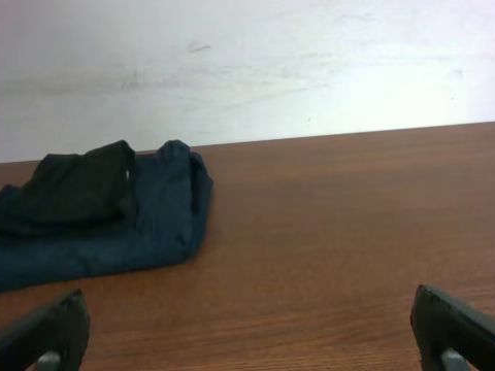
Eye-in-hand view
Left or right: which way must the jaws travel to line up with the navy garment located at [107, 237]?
Left.
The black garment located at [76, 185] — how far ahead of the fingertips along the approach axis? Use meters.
0.284m.
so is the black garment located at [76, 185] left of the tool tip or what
Yes.
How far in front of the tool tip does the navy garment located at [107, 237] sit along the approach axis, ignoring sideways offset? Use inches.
8.3in.
